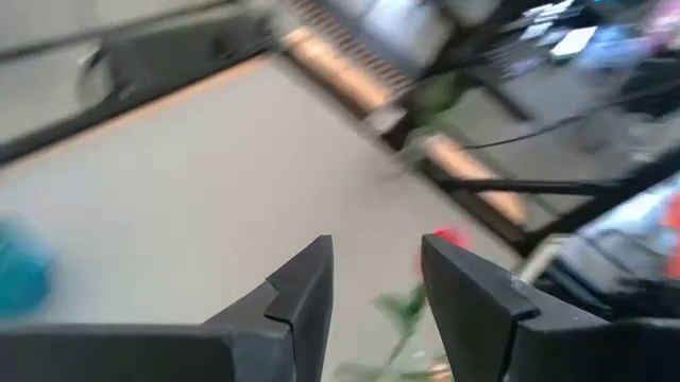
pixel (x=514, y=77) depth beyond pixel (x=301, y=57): 31.4 cm.
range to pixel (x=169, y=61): 101.6 cm.
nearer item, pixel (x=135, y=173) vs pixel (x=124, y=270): Pixel (x=124, y=270).
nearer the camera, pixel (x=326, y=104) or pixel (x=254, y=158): Pixel (x=254, y=158).
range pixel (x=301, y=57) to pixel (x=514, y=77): 73.9 cm.
